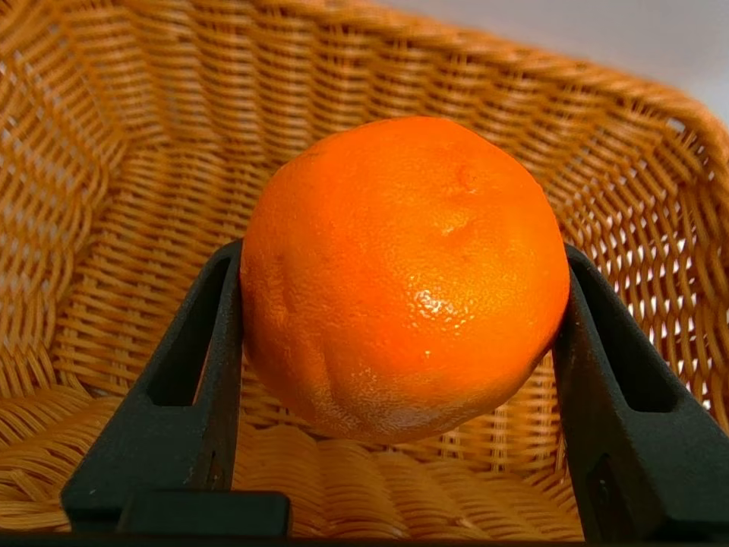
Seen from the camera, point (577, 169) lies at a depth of 234 millimetres.
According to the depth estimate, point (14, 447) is 140 millimetres from the camera.
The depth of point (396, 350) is 84 millimetres.
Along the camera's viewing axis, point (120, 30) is 196 millimetres out.
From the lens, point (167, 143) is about 242 millimetres away.
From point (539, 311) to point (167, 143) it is 212 millimetres.
